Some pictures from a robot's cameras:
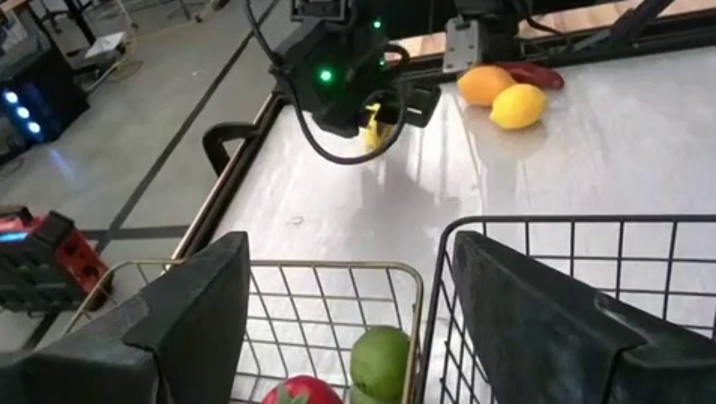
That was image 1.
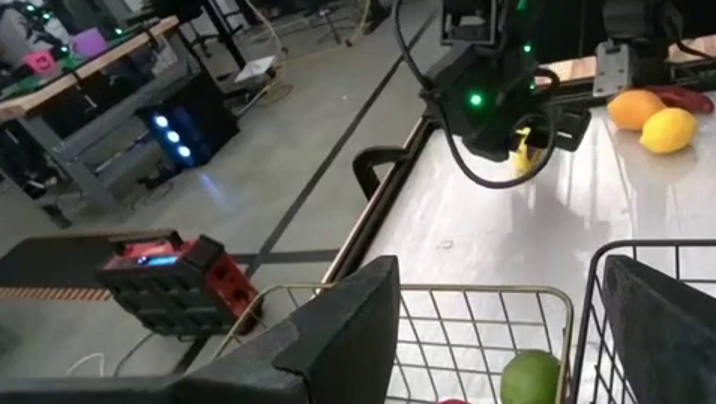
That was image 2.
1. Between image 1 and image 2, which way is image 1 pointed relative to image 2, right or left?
right
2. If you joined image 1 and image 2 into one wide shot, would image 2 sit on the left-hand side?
yes
